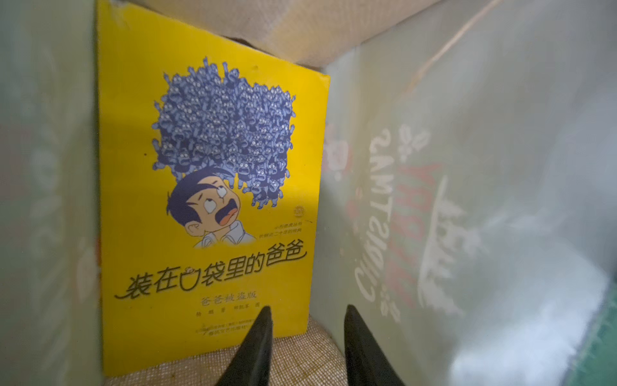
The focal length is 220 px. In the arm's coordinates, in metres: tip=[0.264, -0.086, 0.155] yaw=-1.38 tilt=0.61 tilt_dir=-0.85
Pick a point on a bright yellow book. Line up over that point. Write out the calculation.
Bright yellow book: at (206, 200)
Spot straight below the gripper: (250, 243)
Gap right in the image ~ -0.029 m
Gap up in the image ~ 0.035 m
Image right, in the arm's axes = (cos(yaw), sin(yaw)) = (cos(-1.38), sin(-1.38)) = (0.190, -0.982)
Image up, in the arm's axes = (-sin(yaw), cos(yaw)) = (0.982, 0.190)
Move = gap right * image right + gap up * image up = -0.029 * (0.190, -0.982) + 0.035 * (0.982, 0.190) = (0.029, 0.035) m
New position = tip + move = (0.264, -0.086) + (0.029, 0.035) = (0.293, -0.051) m
Length of the move = sqrt(0.029**2 + 0.035**2) = 0.045 m
Lined up before the move (within 0.02 m)? 0.045 >= 0.02, so no
